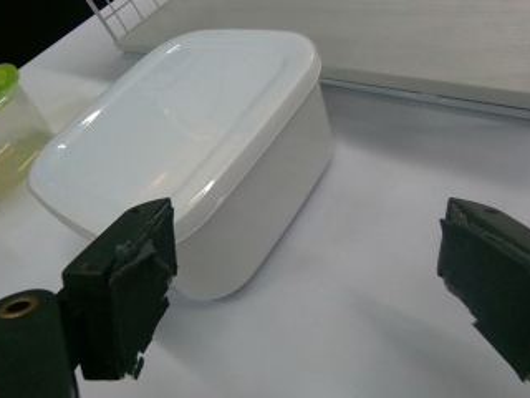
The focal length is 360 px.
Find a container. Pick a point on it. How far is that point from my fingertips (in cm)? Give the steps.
Where the fingertips would meet: pixel (304, 219), depth ≈ 11.2 cm
Container: pixel (204, 135), depth ≈ 15.0 cm
Ahead = object depth - fingertip depth = 15.0 - 11.2 = 3.8 cm
Right of the fingertips ≈ -3.8 cm
Down from the fingertips ≈ -3.3 cm
Total distance = √(ahead² + right² + down²) = √(3.8² + (-3.8)² + (-3.3)²) = 6.3 cm
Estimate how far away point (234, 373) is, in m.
0.148
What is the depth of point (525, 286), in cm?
6.6
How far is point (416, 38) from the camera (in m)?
0.217
